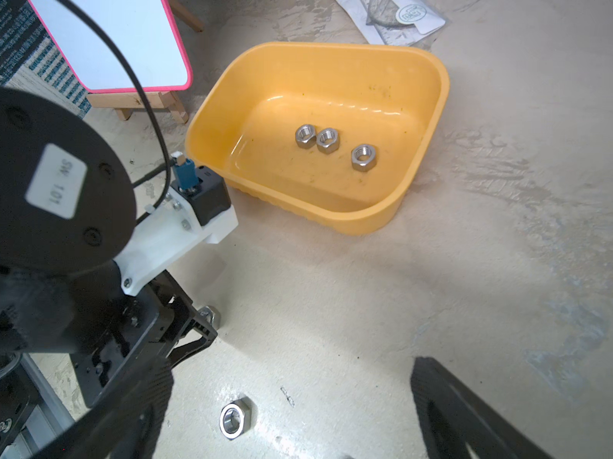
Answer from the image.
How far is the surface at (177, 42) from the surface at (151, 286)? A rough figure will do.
0.30 meters

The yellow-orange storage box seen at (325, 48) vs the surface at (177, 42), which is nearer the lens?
the yellow-orange storage box seen at (325, 48)

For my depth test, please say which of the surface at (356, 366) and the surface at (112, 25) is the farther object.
the surface at (112, 25)

